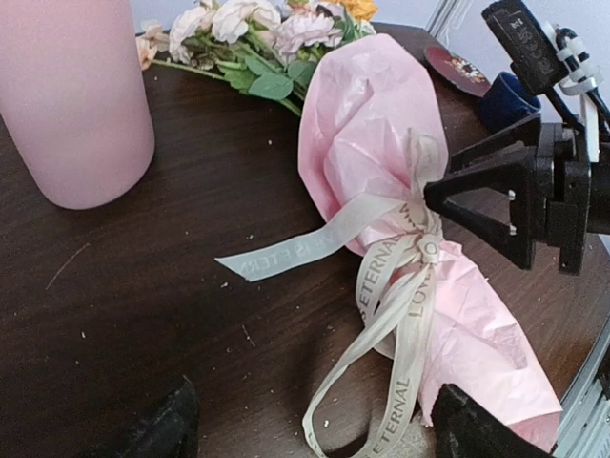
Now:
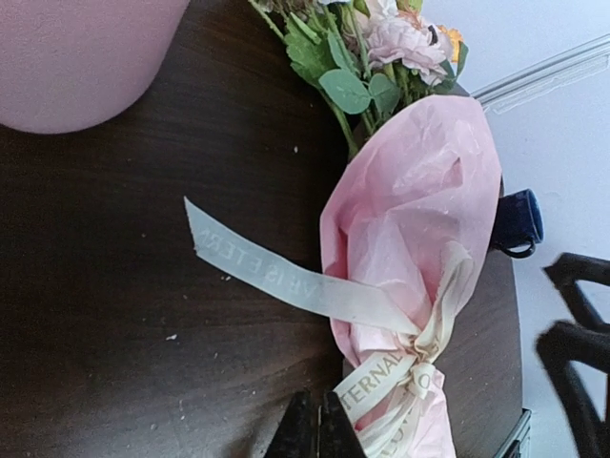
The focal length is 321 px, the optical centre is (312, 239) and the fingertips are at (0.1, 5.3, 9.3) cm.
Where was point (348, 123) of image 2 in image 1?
[295, 105]
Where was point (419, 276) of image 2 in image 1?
[382, 167]
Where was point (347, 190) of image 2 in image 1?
[313, 147]
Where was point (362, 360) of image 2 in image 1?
[367, 251]
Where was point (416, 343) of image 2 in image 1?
[414, 221]
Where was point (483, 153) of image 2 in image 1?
[391, 65]
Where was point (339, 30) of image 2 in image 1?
[256, 51]
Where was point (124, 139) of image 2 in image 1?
[156, 186]
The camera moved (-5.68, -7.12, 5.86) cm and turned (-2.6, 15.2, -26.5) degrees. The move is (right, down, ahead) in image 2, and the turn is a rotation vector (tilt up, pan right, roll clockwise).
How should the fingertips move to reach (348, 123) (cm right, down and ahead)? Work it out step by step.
In image 1: (295, 105)
Lens distortion: small
With the camera's turn undone = (295, 105) rotated by (2.6, -15.2, 26.5) degrees = (278, 72)
Disparity in x = 278 − 348 = -70 px
Pixels from centre = 278 − 312 = -34 px
Depth = (focal length × move right − pixels from centre × move ahead) ÷ disparity = (321 × (-5.68) − (-34) × 5.86) ÷ (-70) = (-1823.28 − (-199.24)) ÷ (-70) = -1624.04 ÷ (-70) = 23.2 cm
Right of the camera ≈ 2.7 cm
Down from the camera ≈ -8.7 cm
Offset = (right, down, depth) − fingertips = (2.7, -8.7, 23.2) − (0.1, 5.3, 9.3) = (2.6, -14.0, 13.9) cm
Between the fingers? no
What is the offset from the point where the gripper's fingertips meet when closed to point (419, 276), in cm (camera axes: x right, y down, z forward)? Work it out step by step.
In image 1: (382, 167)
Lens distortion: small
With the camera's turn undone = (382, 167) rotated by (2.6, -15.2, 26.5) degrees = (326, 174)
Disparity in y = 174 − 276 = -102 px
Pixels from centre = 174 − 239 = -65 px
Depth = (focal length × move down − pixels from centre × move ahead) ÷ disparity = (321 × (-7.12) − (-65) × 5.86) ÷ (-102) = (-2285.52 − (-380.9)) ÷ (-102) = -1904.62 ÷ (-102) = 18.7 cm
Right of the camera ≈ 6.5 cm
Down from the camera ≈ 2.3 cm
Offset = (right, down, depth) − fingertips = (6.5, 2.3, 18.7) − (0.1, 5.3, 9.3) = (6.4, -3.0, 9.4) cm
Between the fingers? no
